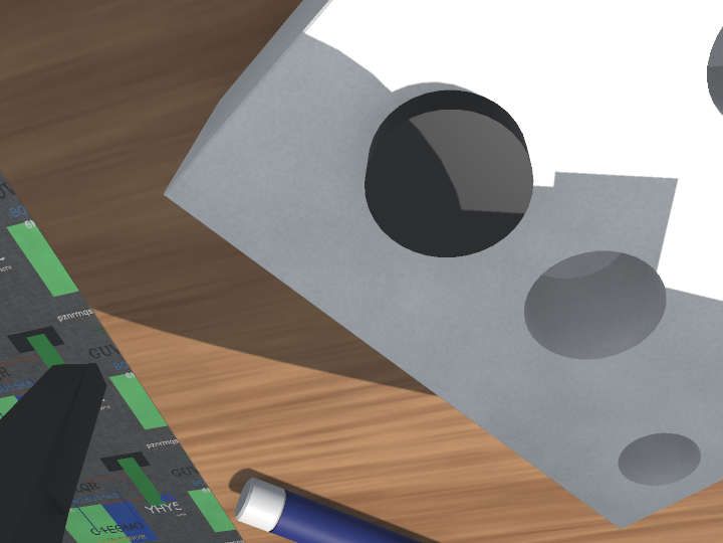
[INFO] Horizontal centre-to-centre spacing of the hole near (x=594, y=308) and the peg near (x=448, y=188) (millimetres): 46
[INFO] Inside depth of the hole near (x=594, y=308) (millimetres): 30
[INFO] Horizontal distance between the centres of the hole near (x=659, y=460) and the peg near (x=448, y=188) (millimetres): 97
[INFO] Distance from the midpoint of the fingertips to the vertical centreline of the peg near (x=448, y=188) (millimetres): 14
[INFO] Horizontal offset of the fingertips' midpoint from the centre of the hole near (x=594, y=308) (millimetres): 40
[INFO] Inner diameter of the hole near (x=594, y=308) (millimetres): 29
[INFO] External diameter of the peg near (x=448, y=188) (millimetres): 30
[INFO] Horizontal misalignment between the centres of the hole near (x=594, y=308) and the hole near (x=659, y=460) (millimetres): 52
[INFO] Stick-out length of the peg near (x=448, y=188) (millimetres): 9
